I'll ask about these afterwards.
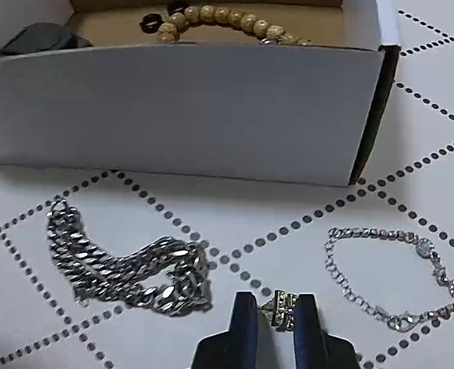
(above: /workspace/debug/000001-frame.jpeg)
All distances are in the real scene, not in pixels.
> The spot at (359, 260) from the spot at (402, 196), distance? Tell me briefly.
Roughly 32 mm.
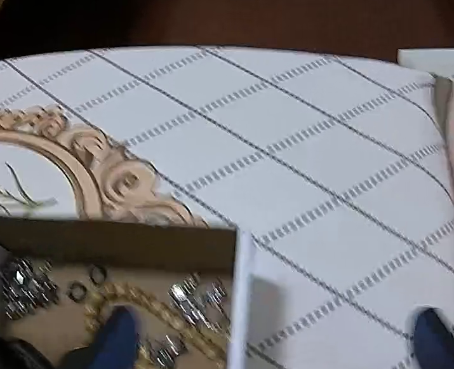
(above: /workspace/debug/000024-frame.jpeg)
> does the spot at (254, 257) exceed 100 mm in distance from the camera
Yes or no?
yes
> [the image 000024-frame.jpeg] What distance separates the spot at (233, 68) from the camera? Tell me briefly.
Roughly 315 mm.
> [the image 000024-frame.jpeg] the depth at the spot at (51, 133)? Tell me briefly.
Roughly 296 mm from the viewpoint.
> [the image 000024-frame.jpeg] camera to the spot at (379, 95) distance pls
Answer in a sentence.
I'd say 295 mm.
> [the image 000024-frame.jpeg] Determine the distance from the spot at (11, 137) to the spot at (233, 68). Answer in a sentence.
It's about 199 mm.
